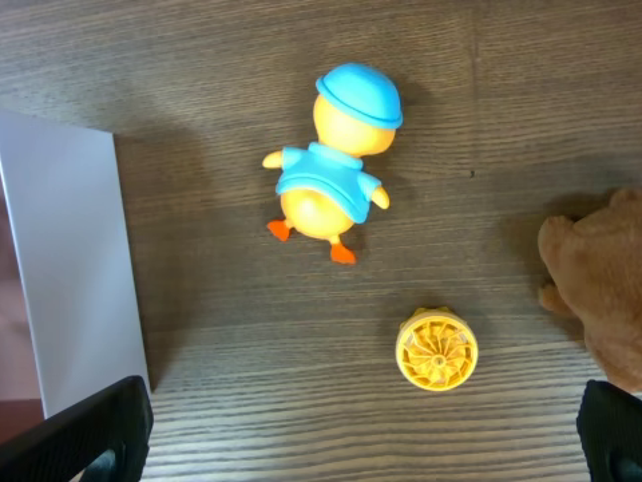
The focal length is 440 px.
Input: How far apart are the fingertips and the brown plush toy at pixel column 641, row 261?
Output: ~17.3 cm
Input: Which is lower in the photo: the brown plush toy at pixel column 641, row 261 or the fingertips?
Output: the fingertips
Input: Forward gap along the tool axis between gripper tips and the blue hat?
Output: ~18.0 cm
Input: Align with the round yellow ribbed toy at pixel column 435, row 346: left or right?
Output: right
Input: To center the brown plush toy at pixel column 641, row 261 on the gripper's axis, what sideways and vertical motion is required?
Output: 13.0 cm to the right; 2.4 cm down
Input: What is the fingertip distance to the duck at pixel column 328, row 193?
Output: ~16.1 cm
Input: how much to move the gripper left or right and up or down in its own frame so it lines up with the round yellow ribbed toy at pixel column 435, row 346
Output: 4.1 cm to the right; 10.2 cm down
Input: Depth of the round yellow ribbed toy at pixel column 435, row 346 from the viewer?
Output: ~27.1 cm
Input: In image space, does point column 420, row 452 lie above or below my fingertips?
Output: below
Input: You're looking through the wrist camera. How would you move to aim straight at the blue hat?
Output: 0.8 cm to the left; 4.8 cm up
